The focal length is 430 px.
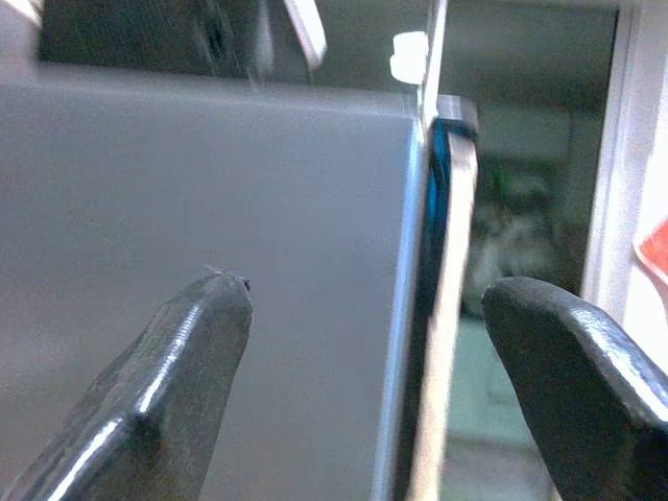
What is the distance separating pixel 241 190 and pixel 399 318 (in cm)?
11.6

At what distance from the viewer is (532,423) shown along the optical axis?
3.25 inches

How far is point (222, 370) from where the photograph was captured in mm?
83

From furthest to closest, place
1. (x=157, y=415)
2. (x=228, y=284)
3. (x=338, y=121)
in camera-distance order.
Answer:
(x=338, y=121)
(x=228, y=284)
(x=157, y=415)

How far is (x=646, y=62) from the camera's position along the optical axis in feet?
3.318

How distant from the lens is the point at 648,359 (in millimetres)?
64

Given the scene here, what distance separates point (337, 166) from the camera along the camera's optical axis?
0.242 meters

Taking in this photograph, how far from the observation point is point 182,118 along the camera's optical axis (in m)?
0.242

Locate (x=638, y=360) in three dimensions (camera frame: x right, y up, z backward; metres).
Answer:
(0.044, -0.015, -0.063)

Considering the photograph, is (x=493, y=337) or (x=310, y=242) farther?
(x=310, y=242)

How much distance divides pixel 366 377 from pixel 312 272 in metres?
0.067

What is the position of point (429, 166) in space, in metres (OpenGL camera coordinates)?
(0.052, 0.052, -0.244)

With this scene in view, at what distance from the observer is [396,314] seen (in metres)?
0.243

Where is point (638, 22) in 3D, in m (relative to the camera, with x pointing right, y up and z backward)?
(0.721, 0.567, -1.016)

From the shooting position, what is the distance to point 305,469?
24.4 centimetres

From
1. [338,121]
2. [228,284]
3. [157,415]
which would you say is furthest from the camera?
[338,121]

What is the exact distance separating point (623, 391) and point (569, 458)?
0.75 inches

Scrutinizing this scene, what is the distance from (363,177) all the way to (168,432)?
19.8 cm

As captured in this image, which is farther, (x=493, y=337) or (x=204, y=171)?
(x=204, y=171)

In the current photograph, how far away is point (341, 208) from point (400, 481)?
162 mm

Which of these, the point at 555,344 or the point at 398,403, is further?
the point at 398,403

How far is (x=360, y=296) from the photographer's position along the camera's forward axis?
0.796 feet

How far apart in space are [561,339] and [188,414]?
6.3 centimetres
